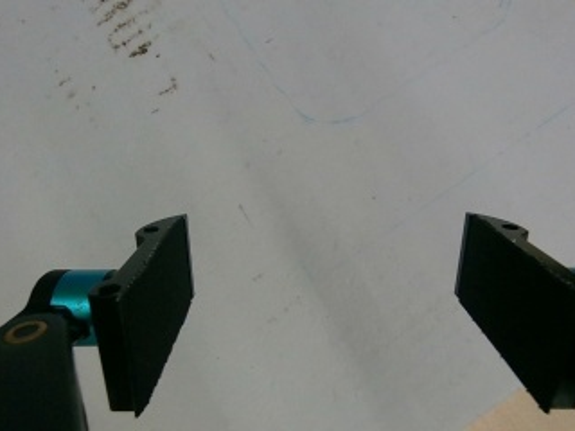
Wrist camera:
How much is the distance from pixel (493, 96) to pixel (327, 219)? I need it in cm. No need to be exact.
Approximately 14 centimetres.
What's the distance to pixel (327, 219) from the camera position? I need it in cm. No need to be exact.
Approximately 25 centimetres.
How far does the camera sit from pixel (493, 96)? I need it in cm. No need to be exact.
Approximately 26 centimetres.
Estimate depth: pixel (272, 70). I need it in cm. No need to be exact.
Approximately 26 centimetres.
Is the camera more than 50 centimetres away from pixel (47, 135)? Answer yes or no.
No.
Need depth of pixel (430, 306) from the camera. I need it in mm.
Approximately 241 millimetres.
